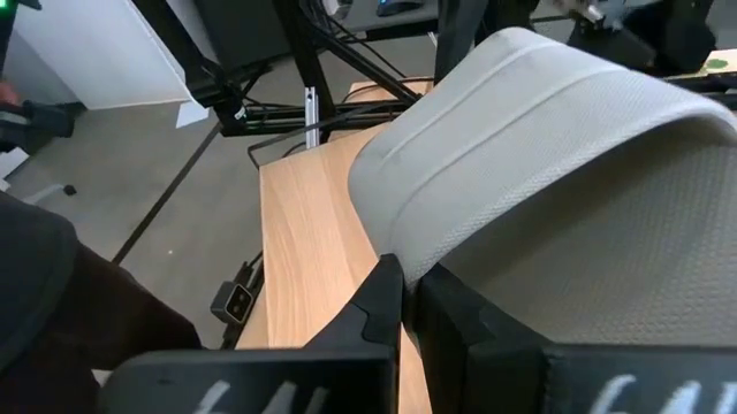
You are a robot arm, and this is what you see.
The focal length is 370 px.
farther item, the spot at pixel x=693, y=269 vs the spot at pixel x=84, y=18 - the spot at pixel x=84, y=18
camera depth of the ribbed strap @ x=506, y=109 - 4 inches
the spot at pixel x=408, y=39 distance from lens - 42 inches
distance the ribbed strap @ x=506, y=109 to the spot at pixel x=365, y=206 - 2 inches
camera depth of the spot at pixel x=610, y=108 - 3 inches
